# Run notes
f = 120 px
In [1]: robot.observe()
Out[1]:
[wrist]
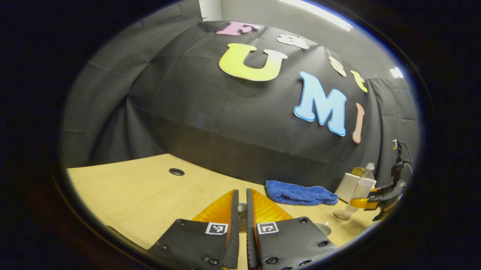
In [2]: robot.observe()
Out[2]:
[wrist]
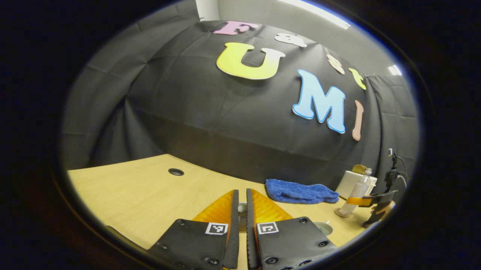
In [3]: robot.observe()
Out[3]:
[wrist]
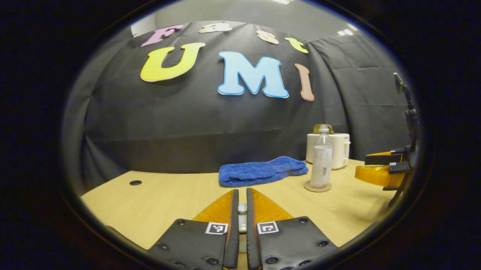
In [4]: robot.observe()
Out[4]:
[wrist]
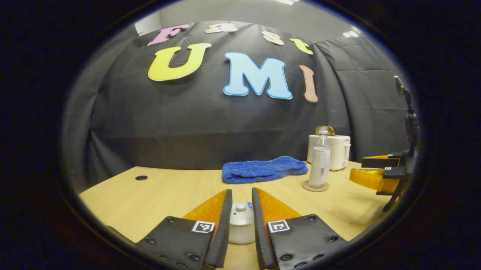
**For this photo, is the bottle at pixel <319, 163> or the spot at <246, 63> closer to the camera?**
The bottle at pixel <319, 163>.

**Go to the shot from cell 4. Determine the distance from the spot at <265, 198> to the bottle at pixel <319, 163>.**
265 mm.

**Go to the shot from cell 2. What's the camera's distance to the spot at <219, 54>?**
490 mm.

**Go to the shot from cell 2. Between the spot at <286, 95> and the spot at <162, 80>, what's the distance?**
639 mm.

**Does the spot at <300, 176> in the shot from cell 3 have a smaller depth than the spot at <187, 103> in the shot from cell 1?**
Yes.

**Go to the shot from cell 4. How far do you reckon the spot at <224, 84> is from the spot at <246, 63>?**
205 mm.

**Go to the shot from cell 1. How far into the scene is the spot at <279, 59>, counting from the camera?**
519 mm.

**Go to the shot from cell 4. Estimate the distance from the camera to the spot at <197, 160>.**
527 mm.

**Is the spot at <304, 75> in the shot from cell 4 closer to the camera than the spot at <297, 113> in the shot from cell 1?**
No.

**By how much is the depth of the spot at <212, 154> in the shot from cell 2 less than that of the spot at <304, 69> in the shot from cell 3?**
113 mm.

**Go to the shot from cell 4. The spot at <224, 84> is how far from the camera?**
523 mm.

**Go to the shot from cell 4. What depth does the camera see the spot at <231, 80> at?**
527 mm.

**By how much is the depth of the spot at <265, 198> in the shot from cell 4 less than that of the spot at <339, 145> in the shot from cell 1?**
399 mm.

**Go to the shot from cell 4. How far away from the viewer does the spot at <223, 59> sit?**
512 mm.

